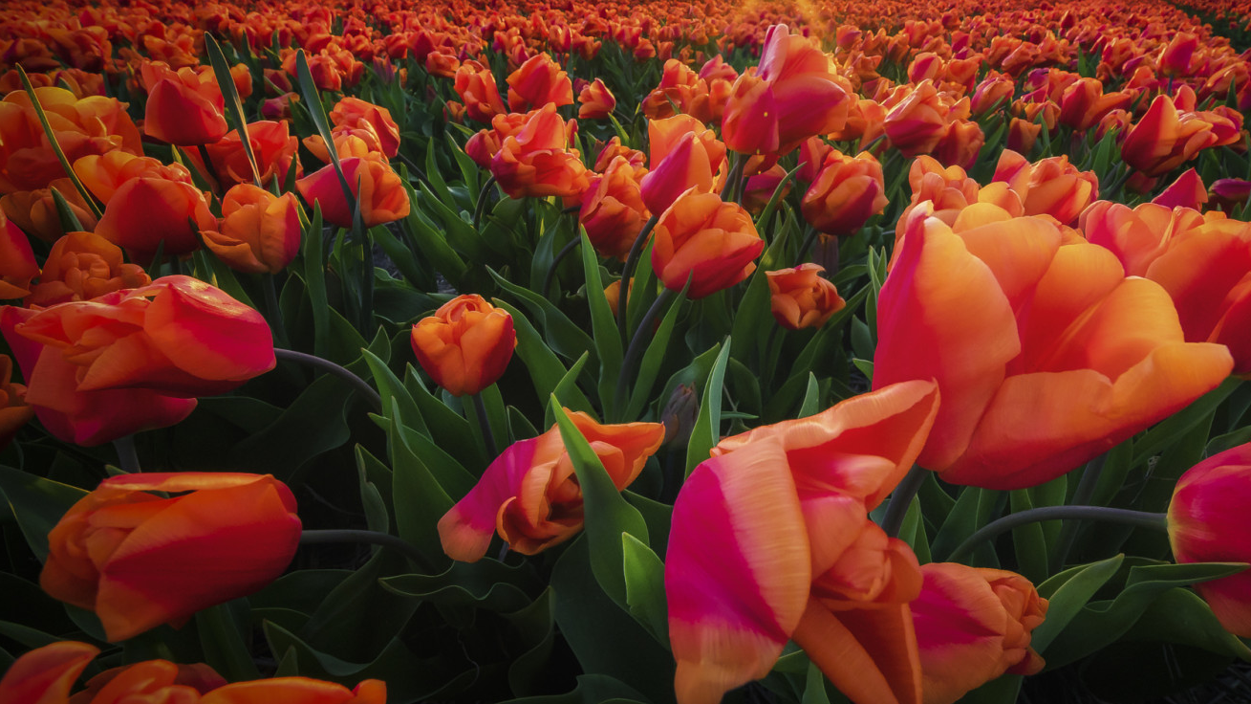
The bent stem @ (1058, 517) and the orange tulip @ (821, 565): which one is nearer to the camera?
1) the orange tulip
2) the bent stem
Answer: 1)
